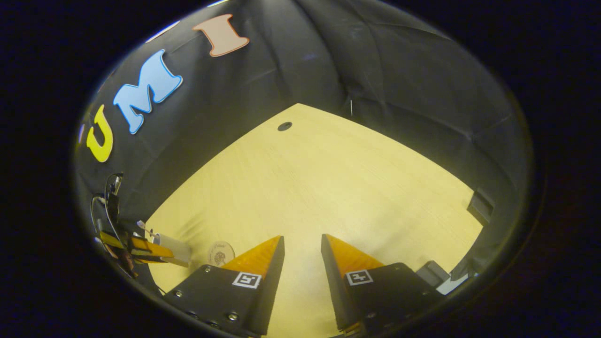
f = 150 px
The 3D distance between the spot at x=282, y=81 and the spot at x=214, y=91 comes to 29 cm.
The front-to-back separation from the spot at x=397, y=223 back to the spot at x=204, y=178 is 30 cm.
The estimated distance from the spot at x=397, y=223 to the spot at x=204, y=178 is 63 cm.
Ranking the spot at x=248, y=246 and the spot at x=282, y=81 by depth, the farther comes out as the spot at x=282, y=81.
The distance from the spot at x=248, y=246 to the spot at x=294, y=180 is 20 cm.
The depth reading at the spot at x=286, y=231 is 27 cm.
